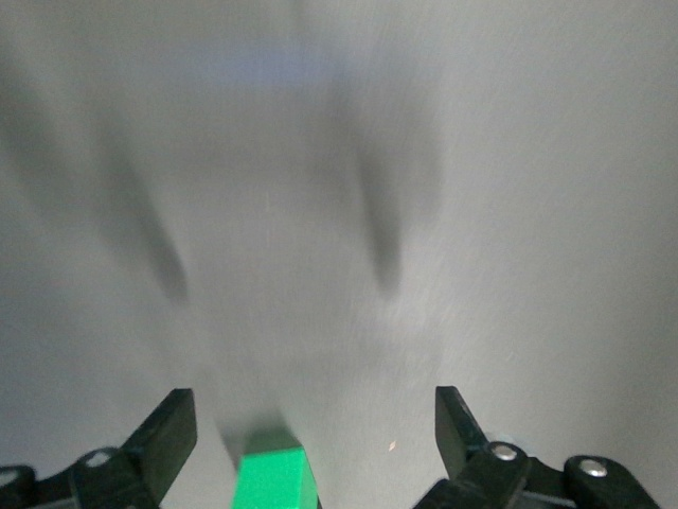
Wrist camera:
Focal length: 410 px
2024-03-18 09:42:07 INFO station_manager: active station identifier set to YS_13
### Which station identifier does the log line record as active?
The log line records the active station identifier as YS_13.

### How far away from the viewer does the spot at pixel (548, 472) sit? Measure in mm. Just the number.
104

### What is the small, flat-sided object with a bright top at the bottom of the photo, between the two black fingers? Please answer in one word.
Block

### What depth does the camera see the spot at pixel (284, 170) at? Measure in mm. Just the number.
154

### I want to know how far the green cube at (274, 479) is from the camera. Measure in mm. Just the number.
197

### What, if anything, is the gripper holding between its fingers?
The gripper does not appear to be holding anything, as its fingers are open and apart.

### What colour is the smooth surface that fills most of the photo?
The surface is grey.

